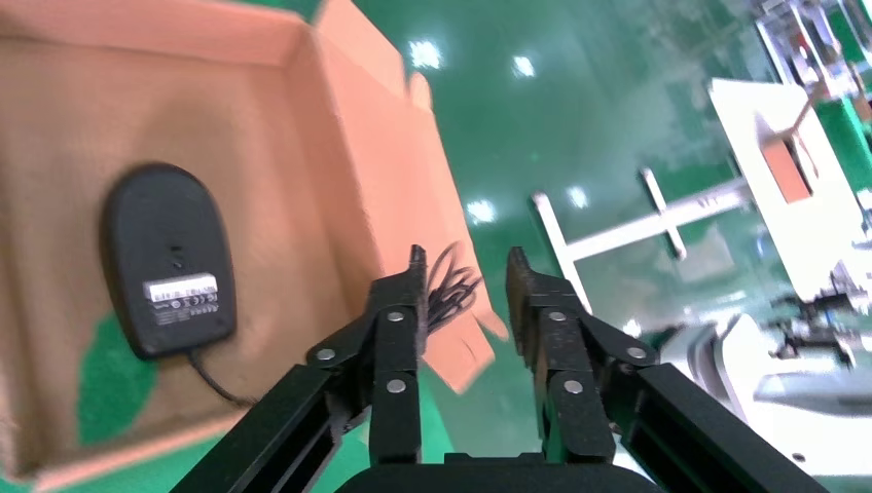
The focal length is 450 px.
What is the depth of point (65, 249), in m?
0.25
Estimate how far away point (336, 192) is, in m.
0.33
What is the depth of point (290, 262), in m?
0.33
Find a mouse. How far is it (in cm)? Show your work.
Pixel: (169, 262)
Edges: (144, 166), (188, 356)
Size in the image = sqrt((188 - 144)^2 + (356 - 166)^2) = 195 px
Real size: about 11.8 cm
Depth = focal length * real size / size in the image = 450 * 11.8 / 195 = 27.2 cm
